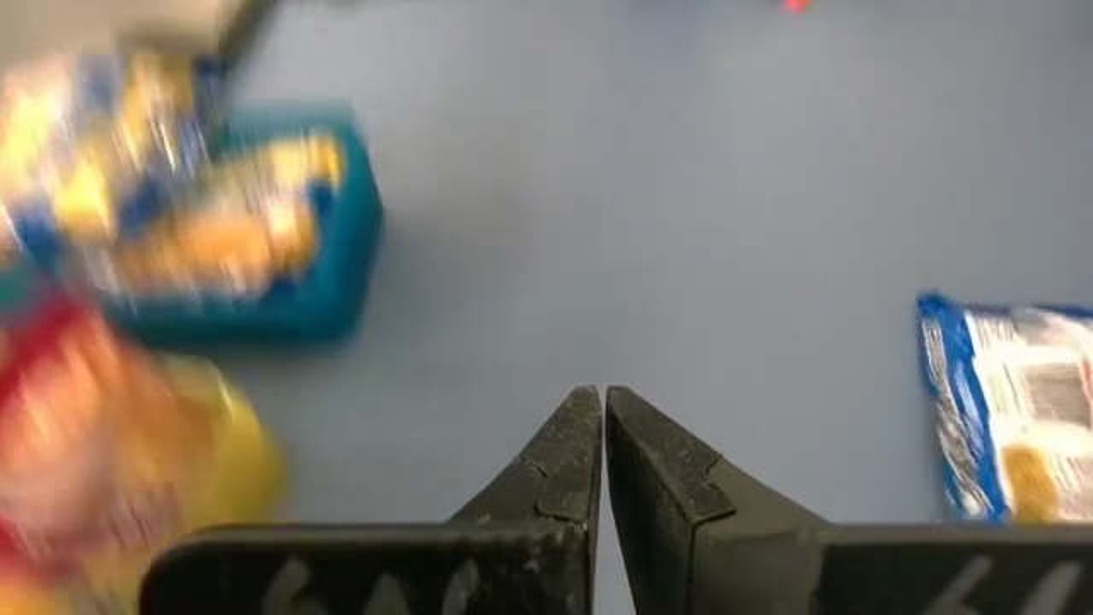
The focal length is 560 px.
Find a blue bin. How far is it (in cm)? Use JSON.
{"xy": [304, 313], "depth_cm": 27.1}
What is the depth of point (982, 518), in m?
0.21
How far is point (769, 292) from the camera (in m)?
0.30
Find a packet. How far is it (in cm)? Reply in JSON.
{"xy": [233, 241], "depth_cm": 27.0}
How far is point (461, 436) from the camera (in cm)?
27.6
